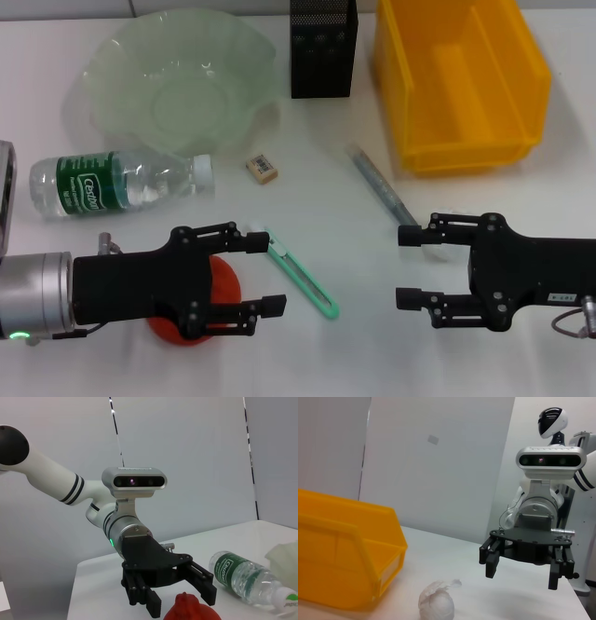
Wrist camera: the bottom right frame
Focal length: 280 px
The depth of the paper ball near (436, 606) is 359 millimetres.
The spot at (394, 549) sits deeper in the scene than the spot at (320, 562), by 107 millimetres.
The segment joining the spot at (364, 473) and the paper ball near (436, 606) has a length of 584 millimetres.
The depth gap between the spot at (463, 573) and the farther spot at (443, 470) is 250 millimetres.
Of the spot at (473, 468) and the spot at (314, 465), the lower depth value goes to the spot at (314, 465).
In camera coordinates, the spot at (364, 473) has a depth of 846 millimetres.
